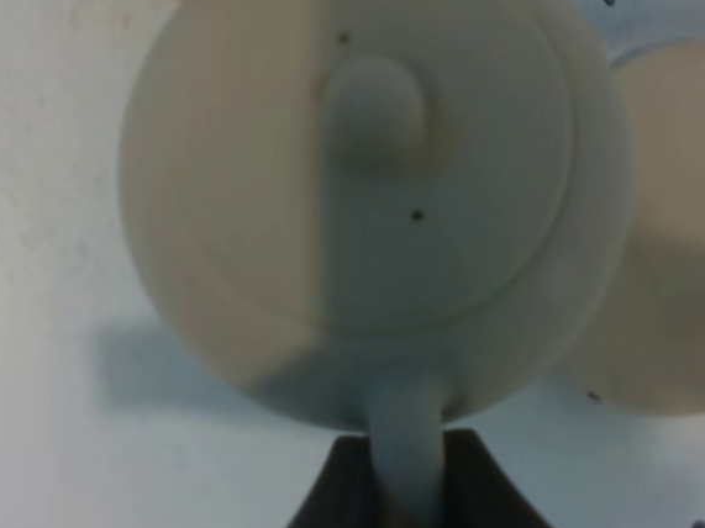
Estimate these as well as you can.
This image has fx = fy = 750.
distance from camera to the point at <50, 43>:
179 mm
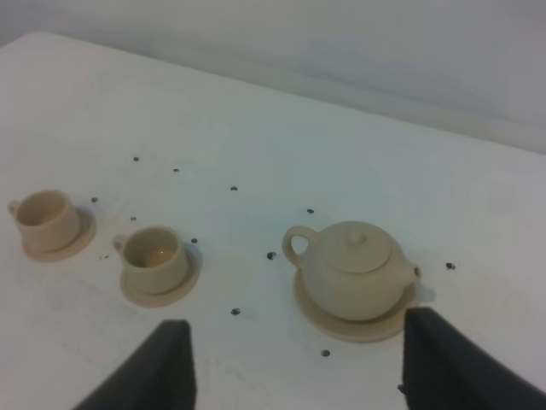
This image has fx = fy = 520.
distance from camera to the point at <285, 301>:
467 mm
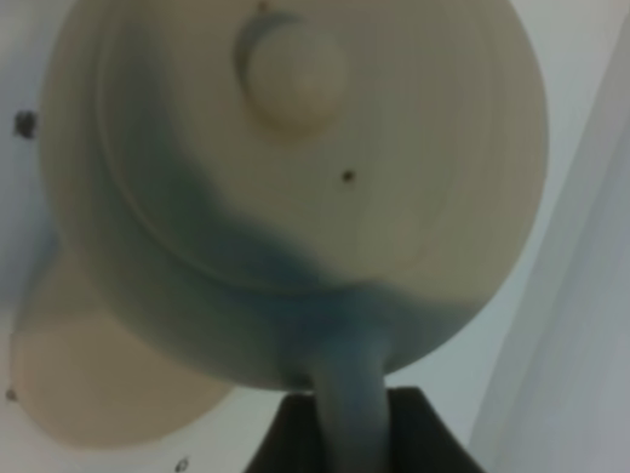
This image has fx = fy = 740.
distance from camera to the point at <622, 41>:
445 mm
